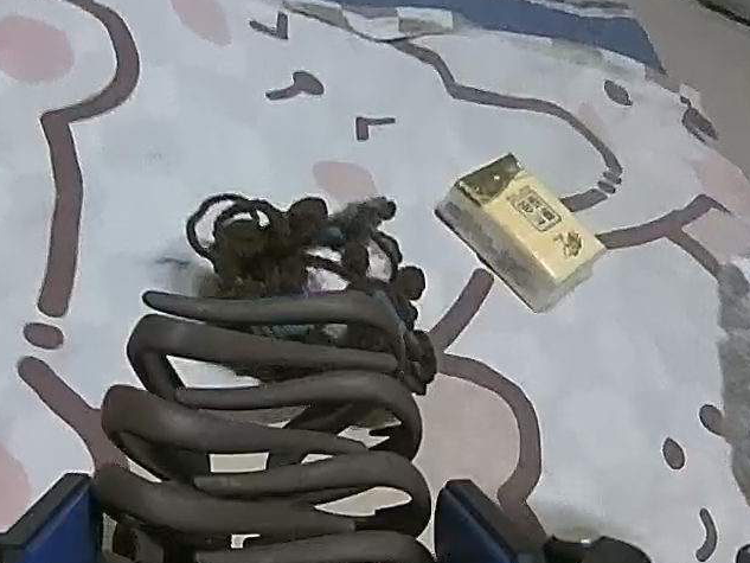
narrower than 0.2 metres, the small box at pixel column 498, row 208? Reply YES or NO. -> YES.
